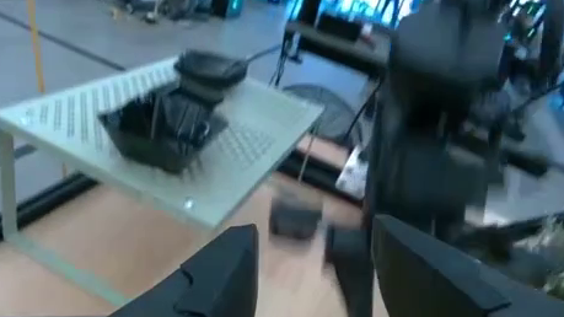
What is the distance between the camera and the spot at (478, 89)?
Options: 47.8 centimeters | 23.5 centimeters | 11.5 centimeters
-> 23.5 centimeters
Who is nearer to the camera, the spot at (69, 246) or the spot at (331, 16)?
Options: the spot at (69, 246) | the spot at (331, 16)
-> the spot at (69, 246)
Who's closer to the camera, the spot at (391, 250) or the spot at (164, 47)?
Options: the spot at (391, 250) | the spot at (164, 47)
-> the spot at (391, 250)
